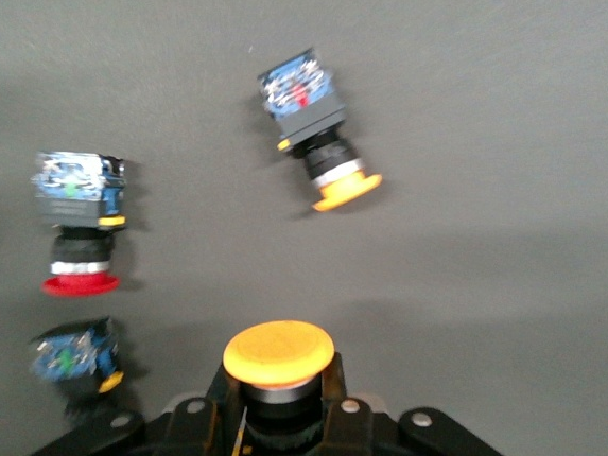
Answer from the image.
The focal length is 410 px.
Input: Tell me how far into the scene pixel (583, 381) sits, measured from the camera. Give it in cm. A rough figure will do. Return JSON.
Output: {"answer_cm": 26}
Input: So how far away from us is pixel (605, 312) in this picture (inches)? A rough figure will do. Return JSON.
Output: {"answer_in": 10}
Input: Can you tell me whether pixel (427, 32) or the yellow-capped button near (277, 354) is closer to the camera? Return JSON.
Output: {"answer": "yellow-capped button near (277, 354)"}
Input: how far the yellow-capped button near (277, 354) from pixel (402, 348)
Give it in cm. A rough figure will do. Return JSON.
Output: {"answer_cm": 14}
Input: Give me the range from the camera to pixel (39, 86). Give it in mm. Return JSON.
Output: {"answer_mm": 233}
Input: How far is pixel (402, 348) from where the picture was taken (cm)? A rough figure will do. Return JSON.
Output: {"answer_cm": 26}
